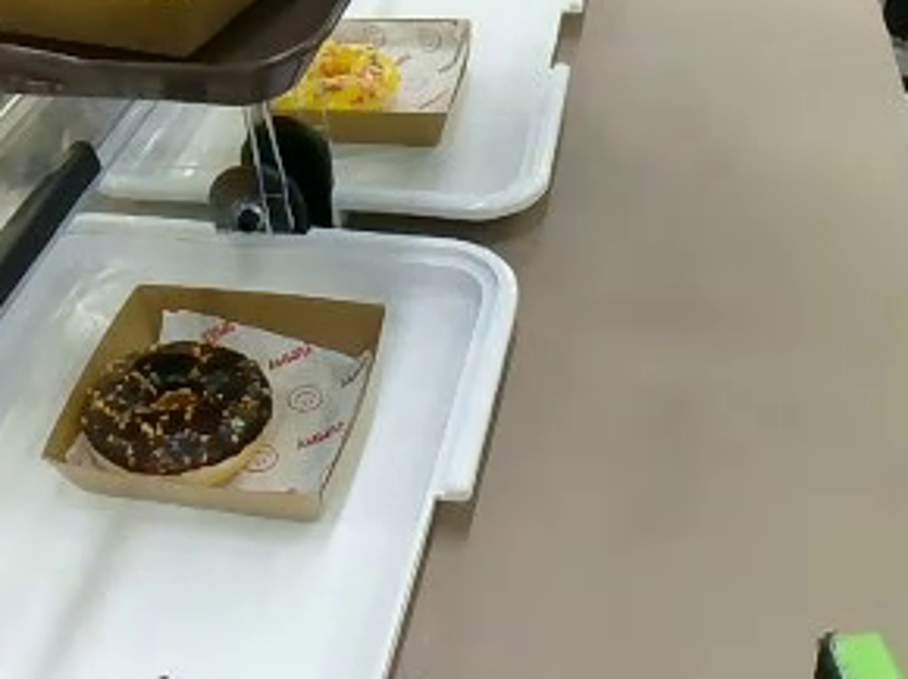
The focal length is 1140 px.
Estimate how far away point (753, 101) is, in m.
0.774
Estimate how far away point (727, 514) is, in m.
0.513
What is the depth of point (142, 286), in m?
0.605
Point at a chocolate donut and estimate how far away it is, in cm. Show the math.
Pixel: (180, 411)
Edge pixels: (89, 396), (268, 423)
Size in the image = √((268 - 89)² + (423 - 396)²) = 181 px
True size ≈ 8.9 cm
Distance from the camera = focal length × true size / size in the image = 1140 × 8.9 / 181 = 56.1 cm
